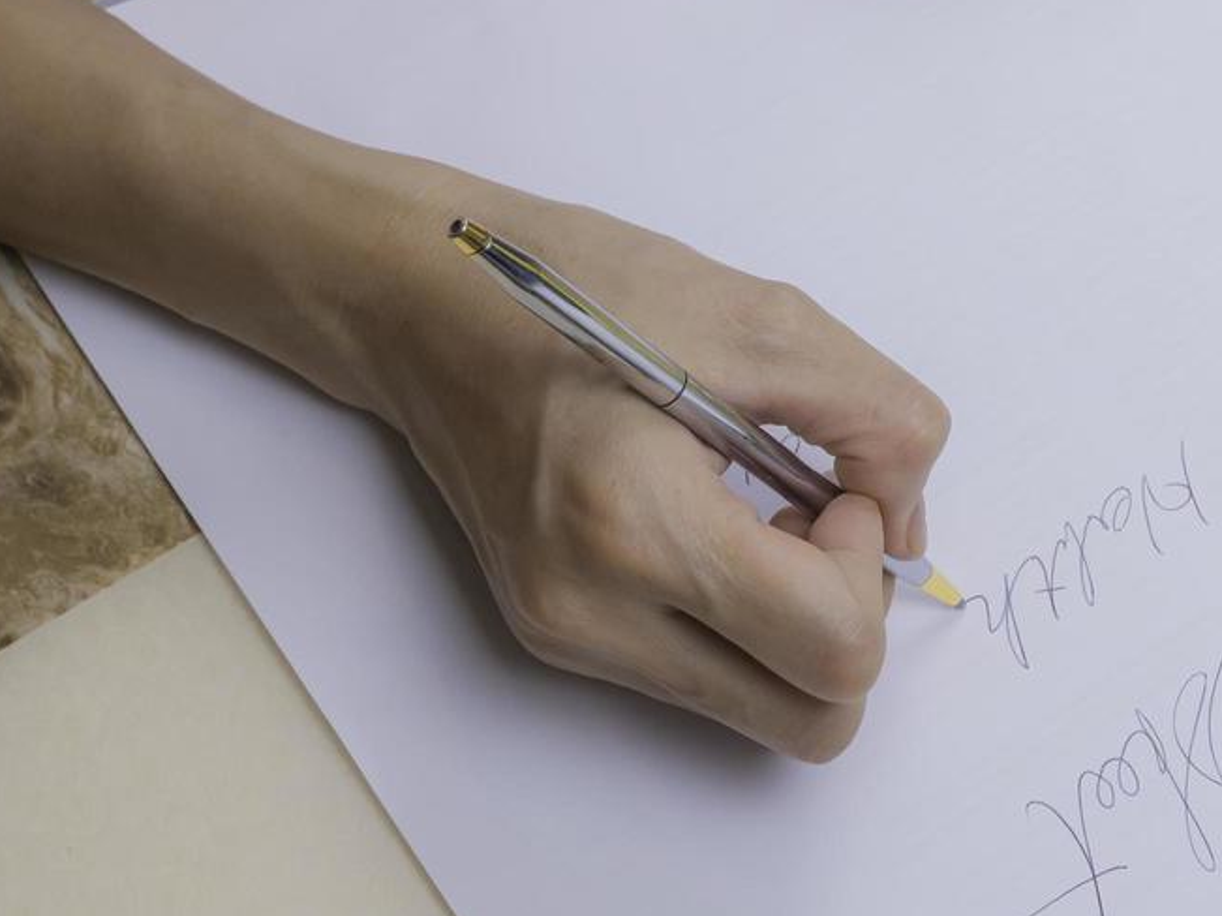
Report the depth value at the ballpoint pen.

50.8 centimeters.

What's the range from the camera to the spot at pixel <77, 592>?

55.6 centimeters.

What's the z-distance of the spot at pixel <19, 554> from the camera?

55.8 centimeters.

For the log: distance between the spot at pixel <19, 554> and the ballpoint pen at <672, 385>?

14.6 centimeters.

What is the depth value of the spot at pixel <102, 402>?

57.5 centimeters.

Say the depth of the spot at pixel <1061, 74>.

60.3 centimeters.

how far apart the spot at pixel <1061, 74> and the spot at pixel <77, 592>

22.1 centimeters.

